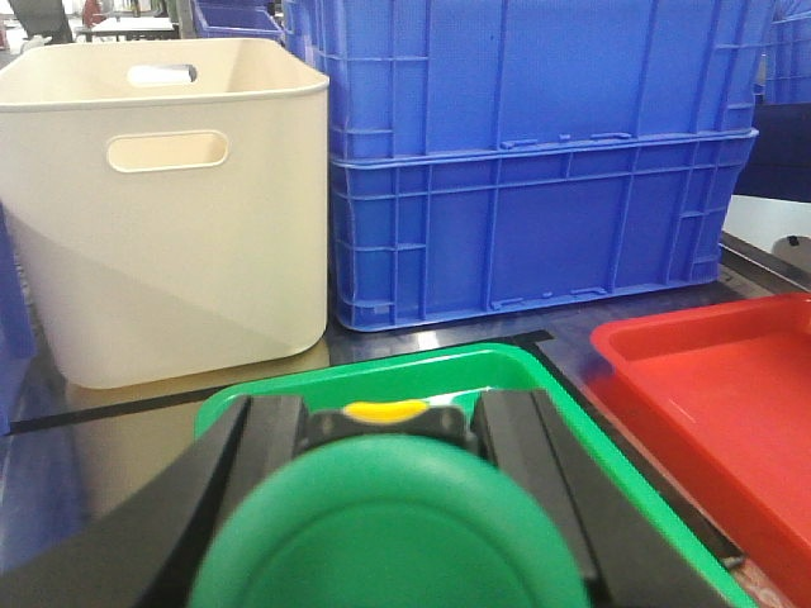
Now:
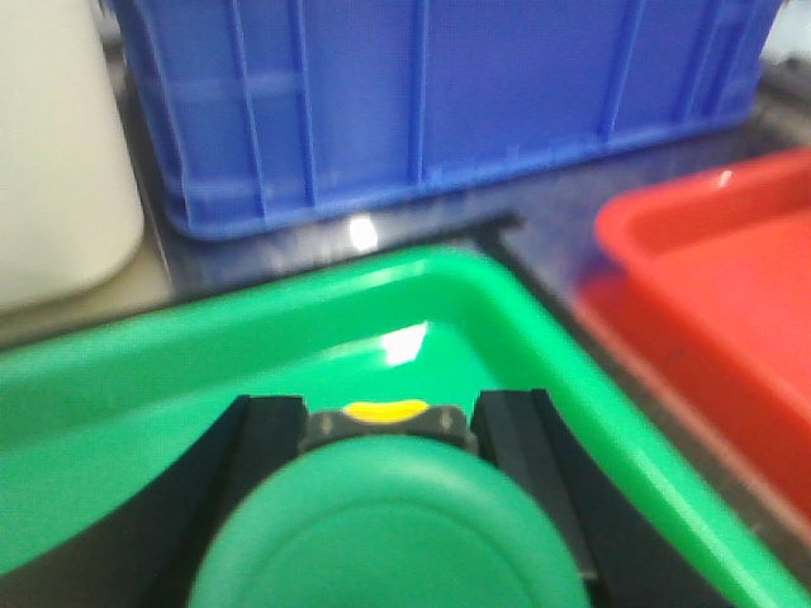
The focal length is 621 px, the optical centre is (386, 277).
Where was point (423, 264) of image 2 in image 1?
[483, 348]
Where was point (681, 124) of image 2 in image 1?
[664, 283]
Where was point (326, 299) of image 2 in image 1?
[434, 364]
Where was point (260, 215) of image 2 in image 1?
[391, 322]
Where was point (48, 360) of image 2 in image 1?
[296, 381]
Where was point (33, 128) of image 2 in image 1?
[295, 267]
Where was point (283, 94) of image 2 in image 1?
[413, 255]
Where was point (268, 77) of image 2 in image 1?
[406, 246]
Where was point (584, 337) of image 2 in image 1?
[582, 400]
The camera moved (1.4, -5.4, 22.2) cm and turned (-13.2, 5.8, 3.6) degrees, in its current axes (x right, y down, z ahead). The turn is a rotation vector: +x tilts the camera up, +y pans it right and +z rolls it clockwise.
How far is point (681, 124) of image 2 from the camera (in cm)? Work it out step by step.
Match in image 1: (664, 283)
Lens distortion: small
With the camera's turn undone = (664, 283) rotated by (13.2, -5.8, -3.6) degrees = (593, 125)
Parallax in x = 593 - 681 = -88 px
Pixels from centre = 593 - 386 = 207 px
Depth = (focal length * move right - pixels from centre * move ahead) / parallax = (621 * 1.4 - 207 * 22.2) / (-88) = (869.4 - 4595.4) / (-88) = -3726 / (-88) = 42.3 cm
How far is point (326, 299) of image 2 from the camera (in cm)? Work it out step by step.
Match in image 1: (434, 364)
Lens distortion: small
With the camera's turn undone = (434, 364) rotated by (13.2, -5.8, -3.6) degrees = (372, 219)
Parallax in y = 219 - 299 = -80 px
Pixels from centre = 219 - 277 = -58 px
Depth = (focal length * move down - pixels from centre * move ahead) / parallax = (621 * (-5.4) - (-58) * 22.2) / (-80) = (-3353.4 - (-1287.6)) / (-80) = -2065.8 / (-80) = 25.8 cm
